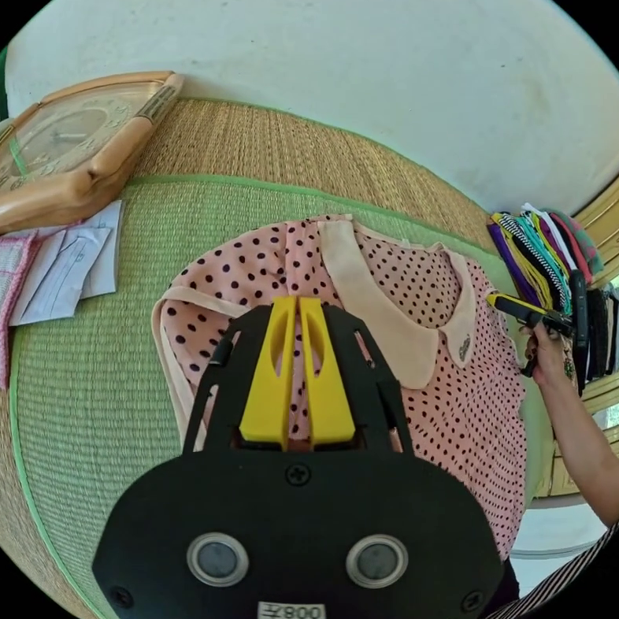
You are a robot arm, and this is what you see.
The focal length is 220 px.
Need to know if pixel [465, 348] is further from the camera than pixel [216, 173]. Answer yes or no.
yes
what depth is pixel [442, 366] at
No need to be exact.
32 cm
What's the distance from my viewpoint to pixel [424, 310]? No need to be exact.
35 cm
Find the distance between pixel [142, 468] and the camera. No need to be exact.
14 cm
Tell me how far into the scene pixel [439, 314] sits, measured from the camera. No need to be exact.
36 cm
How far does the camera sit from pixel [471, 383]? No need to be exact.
35 cm
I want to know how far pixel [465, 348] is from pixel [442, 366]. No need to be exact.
10 cm
